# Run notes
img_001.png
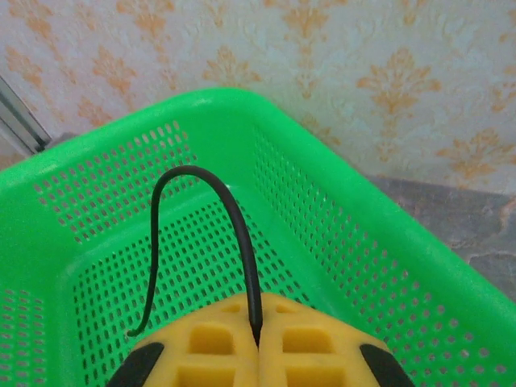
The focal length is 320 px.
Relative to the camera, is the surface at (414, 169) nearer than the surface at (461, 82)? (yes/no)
No
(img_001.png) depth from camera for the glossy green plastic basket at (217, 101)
The glossy green plastic basket at (217, 101) sits about 26.8 centimetres away.
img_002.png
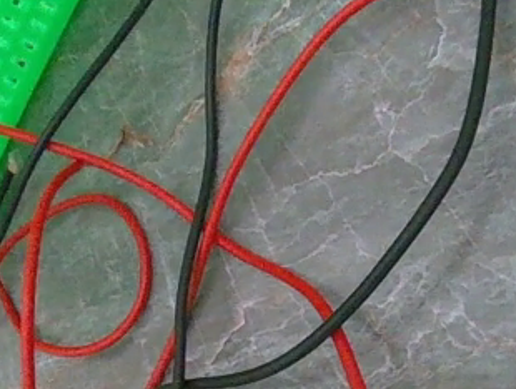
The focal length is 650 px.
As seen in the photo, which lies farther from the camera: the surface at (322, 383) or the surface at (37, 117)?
The surface at (37, 117) lies farther out.
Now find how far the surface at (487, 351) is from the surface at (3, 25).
About 17.6 centimetres apart.
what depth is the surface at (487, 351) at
Somewhere near 14.4 centimetres.
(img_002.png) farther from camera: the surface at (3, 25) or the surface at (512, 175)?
The surface at (3, 25) is further.
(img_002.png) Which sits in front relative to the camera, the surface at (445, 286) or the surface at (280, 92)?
The surface at (445, 286), by the look of it.
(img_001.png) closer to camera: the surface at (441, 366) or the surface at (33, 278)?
The surface at (441, 366) is in front.
